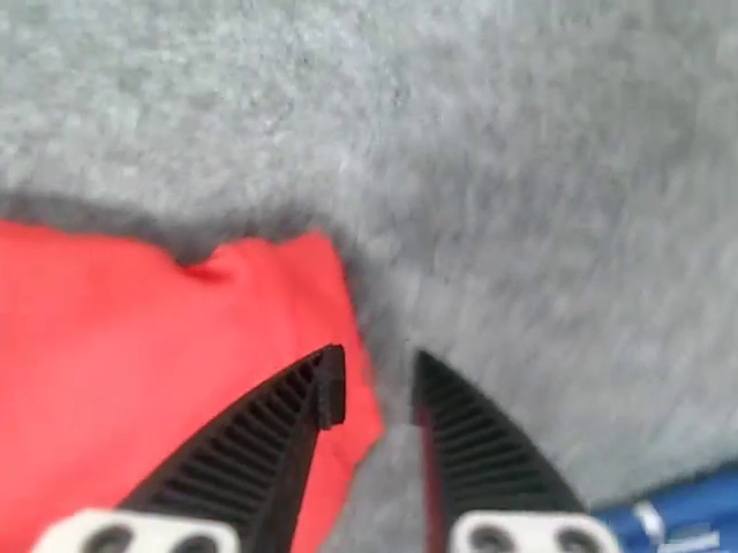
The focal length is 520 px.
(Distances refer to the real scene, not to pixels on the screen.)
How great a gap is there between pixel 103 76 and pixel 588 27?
0.130 meters

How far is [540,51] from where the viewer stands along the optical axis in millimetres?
142

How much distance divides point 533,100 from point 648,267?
6.4 cm

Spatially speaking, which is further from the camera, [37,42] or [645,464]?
[645,464]

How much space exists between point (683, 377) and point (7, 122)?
217 mm

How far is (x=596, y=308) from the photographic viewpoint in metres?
0.165

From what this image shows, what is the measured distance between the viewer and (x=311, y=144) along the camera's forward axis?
146mm

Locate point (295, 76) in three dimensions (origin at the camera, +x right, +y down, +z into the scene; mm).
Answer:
(-23, -54, 140)

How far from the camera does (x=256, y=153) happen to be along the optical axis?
5.75 inches

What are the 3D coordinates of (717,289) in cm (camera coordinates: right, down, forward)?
(10.7, 0.4, 16.5)

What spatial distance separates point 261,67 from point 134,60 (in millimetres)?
33

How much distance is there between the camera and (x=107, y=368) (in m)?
0.136

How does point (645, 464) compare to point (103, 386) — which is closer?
point (103, 386)

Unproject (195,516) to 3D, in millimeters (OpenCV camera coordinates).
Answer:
(-28, 36, 78)

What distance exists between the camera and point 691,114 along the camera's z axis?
0.487 ft

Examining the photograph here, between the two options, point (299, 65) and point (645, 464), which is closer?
point (299, 65)

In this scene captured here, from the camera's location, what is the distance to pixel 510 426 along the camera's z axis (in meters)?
0.100

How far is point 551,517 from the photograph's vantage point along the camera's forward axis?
7.6 cm

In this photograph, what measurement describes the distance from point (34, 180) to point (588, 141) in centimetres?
15.7

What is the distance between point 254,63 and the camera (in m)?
0.139

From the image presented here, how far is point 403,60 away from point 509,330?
8.7cm
